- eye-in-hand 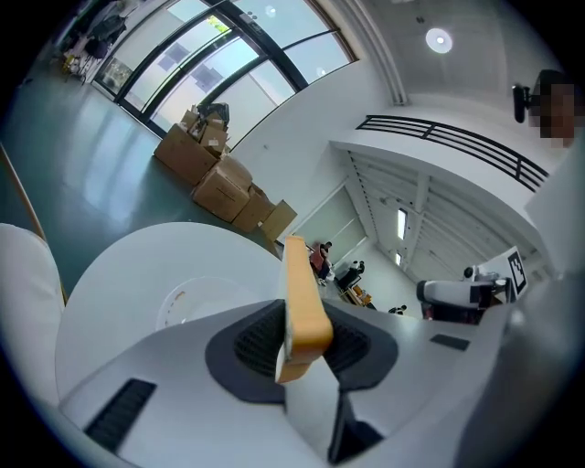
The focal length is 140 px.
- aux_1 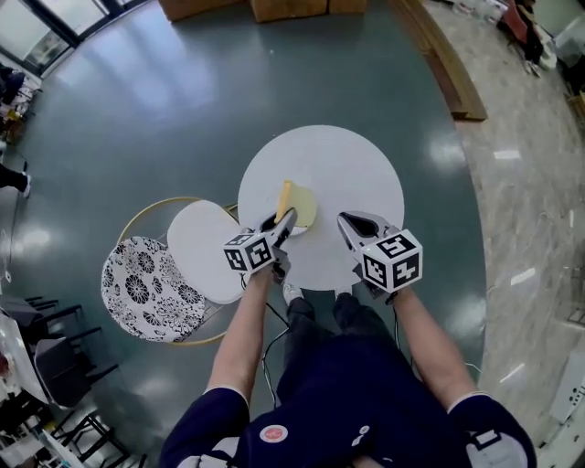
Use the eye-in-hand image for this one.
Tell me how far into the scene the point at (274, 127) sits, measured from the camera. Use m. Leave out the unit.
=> 2.16
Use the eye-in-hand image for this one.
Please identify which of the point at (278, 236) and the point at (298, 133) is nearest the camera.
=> point at (298, 133)
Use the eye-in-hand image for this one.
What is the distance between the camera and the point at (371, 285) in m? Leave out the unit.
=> 5.31
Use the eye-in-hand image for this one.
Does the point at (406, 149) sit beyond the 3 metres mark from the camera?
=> no
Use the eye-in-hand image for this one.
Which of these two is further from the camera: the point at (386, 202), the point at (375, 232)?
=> point at (375, 232)
